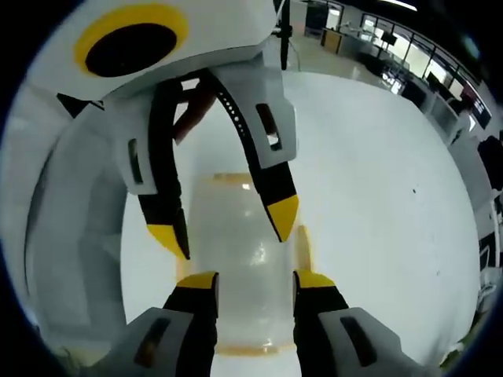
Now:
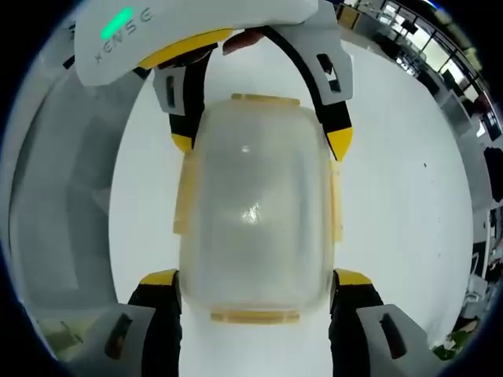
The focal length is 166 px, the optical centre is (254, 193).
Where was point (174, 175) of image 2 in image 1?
hidden
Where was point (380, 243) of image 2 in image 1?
[366, 282]
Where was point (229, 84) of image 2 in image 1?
[218, 148]
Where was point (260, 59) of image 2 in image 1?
hidden
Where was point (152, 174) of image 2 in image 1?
hidden
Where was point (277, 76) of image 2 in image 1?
hidden
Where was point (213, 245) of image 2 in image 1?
hidden
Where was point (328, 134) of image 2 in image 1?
moved
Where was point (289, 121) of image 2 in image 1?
hidden
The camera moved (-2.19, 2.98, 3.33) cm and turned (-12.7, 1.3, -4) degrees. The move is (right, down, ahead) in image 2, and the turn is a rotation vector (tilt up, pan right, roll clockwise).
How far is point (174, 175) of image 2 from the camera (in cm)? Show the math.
Same point in image 1: hidden, so can't triangulate
Depth by eye ≈ 18.3 cm
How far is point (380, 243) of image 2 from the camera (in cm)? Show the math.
Same point in image 1: (366, 282)
Lens distortion: too large to triangulate
Depth by eye ≈ 17.2 cm
